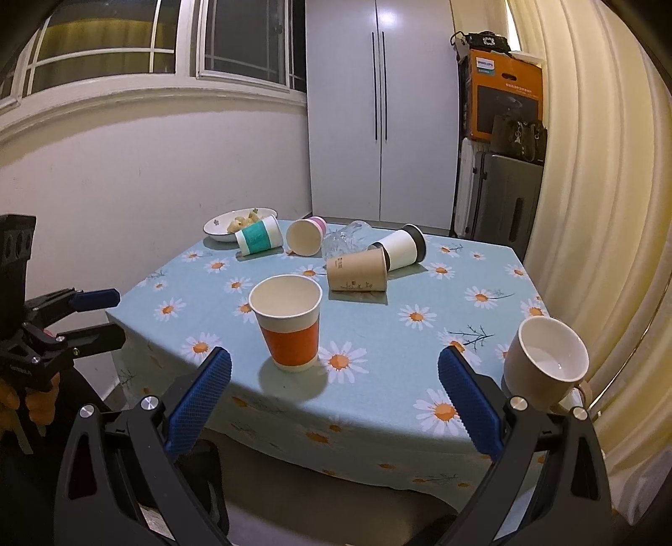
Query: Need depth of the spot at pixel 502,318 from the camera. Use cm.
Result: 33.2cm
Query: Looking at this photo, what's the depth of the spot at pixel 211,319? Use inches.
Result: 14.3in
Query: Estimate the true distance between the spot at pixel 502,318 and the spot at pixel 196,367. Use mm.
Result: 441mm
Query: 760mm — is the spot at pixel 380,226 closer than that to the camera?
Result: no
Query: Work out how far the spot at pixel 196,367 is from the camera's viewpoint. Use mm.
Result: 283mm
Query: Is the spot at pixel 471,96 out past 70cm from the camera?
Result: yes
